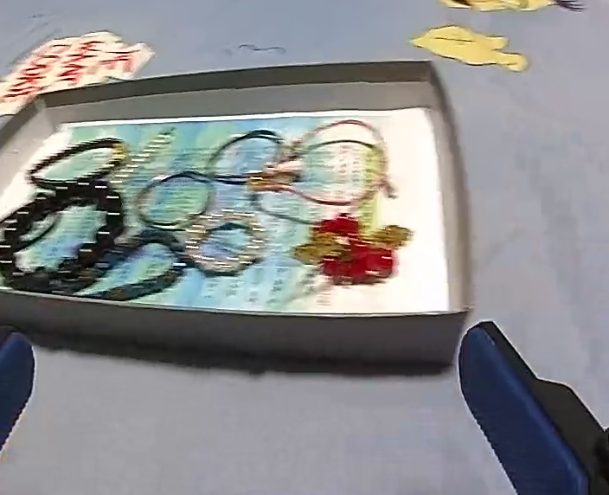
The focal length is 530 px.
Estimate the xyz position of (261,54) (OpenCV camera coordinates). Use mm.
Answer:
(-34, -160, 422)

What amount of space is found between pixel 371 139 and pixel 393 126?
19 millimetres

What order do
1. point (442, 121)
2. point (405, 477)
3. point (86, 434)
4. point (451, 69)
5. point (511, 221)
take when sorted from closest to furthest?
point (405, 477) → point (86, 434) → point (511, 221) → point (442, 121) → point (451, 69)

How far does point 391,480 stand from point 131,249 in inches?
6.96

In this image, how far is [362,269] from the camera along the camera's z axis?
0.245 m

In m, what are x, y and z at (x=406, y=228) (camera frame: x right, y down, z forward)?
(0.050, -0.008, 0.258)

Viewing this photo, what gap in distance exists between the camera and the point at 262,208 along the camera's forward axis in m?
0.284

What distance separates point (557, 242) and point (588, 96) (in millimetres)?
163

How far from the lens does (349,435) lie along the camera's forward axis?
185 mm

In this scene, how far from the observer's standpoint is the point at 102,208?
297 mm

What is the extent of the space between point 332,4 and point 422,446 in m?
0.445

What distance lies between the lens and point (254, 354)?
211 mm

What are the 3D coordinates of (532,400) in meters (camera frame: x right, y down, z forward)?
(0.041, 0.028, 0.087)

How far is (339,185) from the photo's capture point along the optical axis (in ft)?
0.952

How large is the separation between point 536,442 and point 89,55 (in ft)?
1.630

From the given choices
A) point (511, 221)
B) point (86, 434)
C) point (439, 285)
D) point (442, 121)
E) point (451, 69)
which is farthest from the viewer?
point (451, 69)

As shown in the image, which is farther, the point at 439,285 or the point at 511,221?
the point at 511,221

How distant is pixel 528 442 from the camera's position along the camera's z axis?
8.5cm

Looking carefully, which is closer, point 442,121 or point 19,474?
point 19,474

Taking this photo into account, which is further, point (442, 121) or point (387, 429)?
point (442, 121)

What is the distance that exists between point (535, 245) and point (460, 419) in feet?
0.344

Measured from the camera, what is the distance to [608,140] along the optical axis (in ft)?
0.987

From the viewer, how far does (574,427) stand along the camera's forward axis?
0.079 meters
